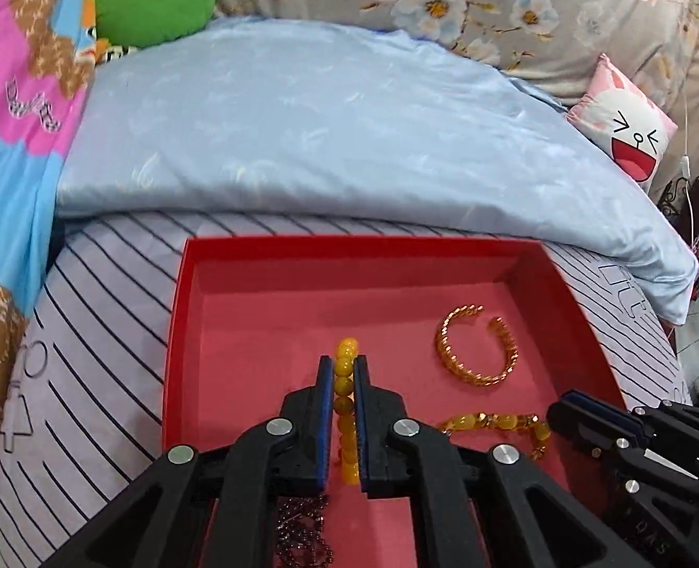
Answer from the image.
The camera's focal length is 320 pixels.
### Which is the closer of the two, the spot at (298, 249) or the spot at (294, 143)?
spot at (298, 249)

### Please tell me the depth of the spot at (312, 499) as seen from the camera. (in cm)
12.3

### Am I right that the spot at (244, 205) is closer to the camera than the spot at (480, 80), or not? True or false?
True.

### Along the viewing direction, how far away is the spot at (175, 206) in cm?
21.1

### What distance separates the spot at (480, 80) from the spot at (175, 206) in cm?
79.5

